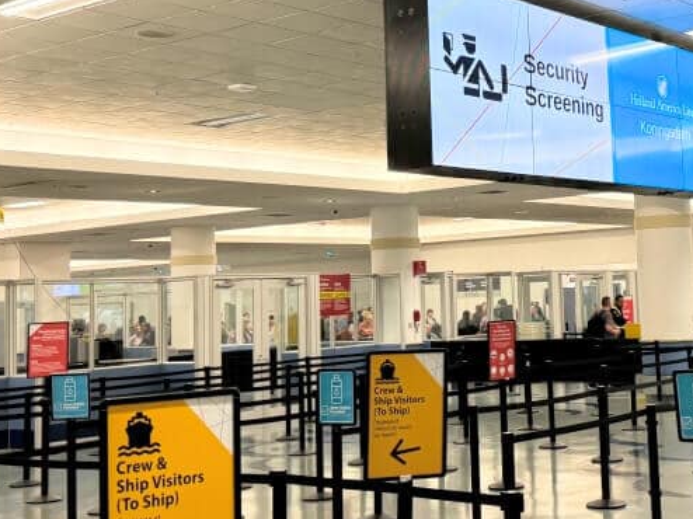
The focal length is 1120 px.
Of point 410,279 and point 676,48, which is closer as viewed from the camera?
point 676,48

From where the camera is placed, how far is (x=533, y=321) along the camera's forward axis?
26.8m

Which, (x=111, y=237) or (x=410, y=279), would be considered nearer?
(x=410, y=279)

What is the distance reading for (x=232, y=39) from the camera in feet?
34.8

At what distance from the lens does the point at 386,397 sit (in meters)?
6.74

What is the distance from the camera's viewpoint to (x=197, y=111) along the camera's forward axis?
1422 centimetres

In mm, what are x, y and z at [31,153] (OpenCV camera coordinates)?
(-3951, -1385, 15080)

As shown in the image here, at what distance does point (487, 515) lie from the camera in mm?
9214

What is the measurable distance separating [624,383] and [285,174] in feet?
21.3

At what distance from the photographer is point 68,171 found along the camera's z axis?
51.7 ft

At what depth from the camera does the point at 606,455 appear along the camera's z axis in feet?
30.6

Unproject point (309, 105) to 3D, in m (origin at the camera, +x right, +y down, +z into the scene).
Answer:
(-0.44, -1.91, 13.98)

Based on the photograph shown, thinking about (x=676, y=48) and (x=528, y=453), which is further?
(x=528, y=453)

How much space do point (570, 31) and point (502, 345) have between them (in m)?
5.03

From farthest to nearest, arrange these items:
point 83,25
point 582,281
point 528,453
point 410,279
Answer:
point 582,281
point 410,279
point 528,453
point 83,25

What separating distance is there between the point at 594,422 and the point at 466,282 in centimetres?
1929

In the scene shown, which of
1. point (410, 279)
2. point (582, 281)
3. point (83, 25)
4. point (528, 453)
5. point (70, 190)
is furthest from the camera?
point (582, 281)

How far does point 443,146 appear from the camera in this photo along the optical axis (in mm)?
7828

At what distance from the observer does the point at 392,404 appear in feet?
22.1

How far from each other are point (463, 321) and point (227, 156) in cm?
1171

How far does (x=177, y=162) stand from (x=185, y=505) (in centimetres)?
1339

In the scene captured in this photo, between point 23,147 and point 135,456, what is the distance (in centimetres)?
1190

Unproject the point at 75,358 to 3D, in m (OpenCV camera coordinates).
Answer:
(-4.11, 1.49, 18.44)
